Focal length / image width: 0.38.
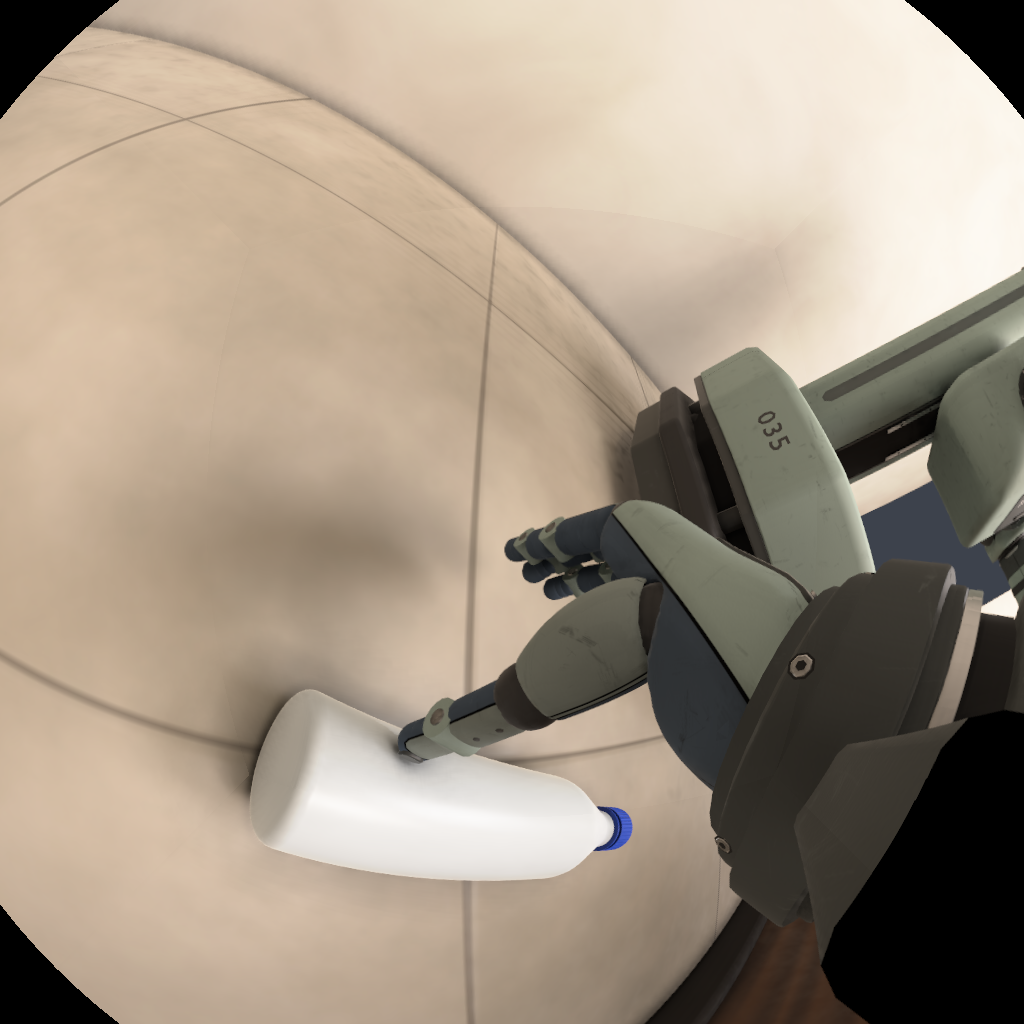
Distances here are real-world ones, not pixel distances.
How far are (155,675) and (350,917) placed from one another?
0.135m

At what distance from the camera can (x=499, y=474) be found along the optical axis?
29.8cm

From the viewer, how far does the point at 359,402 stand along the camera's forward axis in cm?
22.2

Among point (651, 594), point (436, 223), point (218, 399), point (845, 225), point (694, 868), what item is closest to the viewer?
point (651, 594)

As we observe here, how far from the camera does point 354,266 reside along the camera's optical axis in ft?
0.863

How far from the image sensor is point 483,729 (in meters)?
0.091

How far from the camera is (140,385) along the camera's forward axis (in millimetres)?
119

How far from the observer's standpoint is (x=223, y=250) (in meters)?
0.170

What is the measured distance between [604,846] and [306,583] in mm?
232

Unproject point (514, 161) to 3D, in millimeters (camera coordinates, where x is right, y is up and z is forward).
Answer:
(4, 614, 486)

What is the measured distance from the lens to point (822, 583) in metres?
0.264

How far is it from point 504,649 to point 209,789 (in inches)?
7.20

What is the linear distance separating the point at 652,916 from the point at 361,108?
115.7 centimetres

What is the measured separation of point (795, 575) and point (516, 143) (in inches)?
29.64

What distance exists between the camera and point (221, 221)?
17.1 centimetres

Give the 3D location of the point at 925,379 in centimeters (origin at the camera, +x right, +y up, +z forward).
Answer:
(55.0, 17.6, 28.2)

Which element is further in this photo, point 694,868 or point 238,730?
point 694,868

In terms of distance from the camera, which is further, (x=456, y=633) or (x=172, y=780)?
(x=456, y=633)

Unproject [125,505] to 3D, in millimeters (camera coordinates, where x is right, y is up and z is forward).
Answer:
(-160, 3, 104)

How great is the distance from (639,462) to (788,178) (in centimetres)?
72.1

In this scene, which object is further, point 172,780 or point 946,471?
point 946,471

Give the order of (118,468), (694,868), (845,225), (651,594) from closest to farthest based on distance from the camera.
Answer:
(651,594) → (118,468) → (694,868) → (845,225)

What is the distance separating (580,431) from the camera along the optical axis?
445 millimetres
